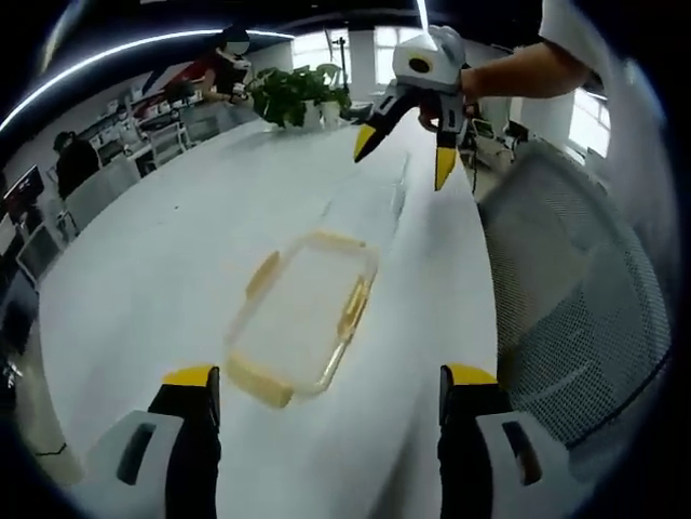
If you measured from the camera, would the spot at [180, 355] or the spot at [180, 208] be closer?
Answer: The spot at [180, 355]
What is the distance between the camera and the spot at [451, 355] (inches)?
Answer: 7.0 inches
Measure the spot at [158, 194] to the spot at [262, 334], straight line. Give it in inches.
Answer: 24.4 inches
What's the spatial distance between the spot at [451, 355] and the spot at [212, 373] (inches)?
Answer: 7.4 inches
Compute the depth of the spot at [296, 277] in camera coordinates. Give it in inches.
Answer: 9.9 inches
What distance separates the spot at [296, 277] from the spot at [180, 355] (inches)?
Answer: 6.2 inches
